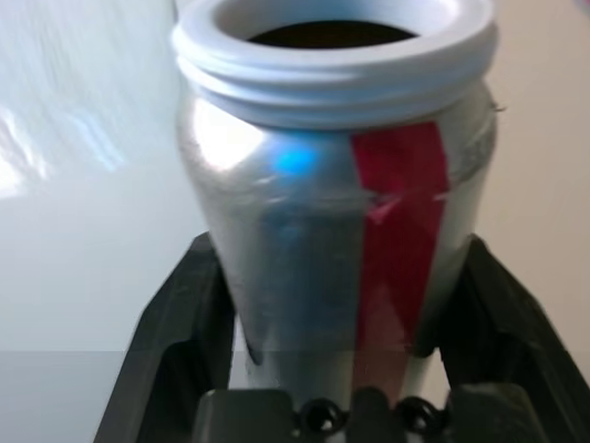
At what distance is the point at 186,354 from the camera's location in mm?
79

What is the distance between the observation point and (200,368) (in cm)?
8.2

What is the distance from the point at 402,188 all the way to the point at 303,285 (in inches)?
0.94

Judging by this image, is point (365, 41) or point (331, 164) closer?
point (331, 164)

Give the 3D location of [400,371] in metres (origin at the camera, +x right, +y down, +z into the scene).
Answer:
(0.022, 0.032, 0.093)

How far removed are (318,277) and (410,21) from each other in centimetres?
4.9

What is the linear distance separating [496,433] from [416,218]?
0.100 feet

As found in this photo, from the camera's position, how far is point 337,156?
60 millimetres

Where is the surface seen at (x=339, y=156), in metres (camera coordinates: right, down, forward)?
(0.006, -0.009, 0.060)

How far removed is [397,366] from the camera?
91 mm

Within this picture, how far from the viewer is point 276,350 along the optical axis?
0.09 meters

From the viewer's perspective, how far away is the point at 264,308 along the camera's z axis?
0.272ft

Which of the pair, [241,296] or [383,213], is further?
[241,296]

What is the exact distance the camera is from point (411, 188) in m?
0.06

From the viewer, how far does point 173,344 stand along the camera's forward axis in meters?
0.08

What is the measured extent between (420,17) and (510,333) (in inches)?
2.30

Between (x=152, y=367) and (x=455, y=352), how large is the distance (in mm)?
61

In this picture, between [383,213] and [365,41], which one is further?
[365,41]

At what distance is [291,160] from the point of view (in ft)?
0.20

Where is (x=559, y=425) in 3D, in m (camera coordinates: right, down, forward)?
(0.040, 0.031, 0.065)

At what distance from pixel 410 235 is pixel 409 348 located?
0.106 feet
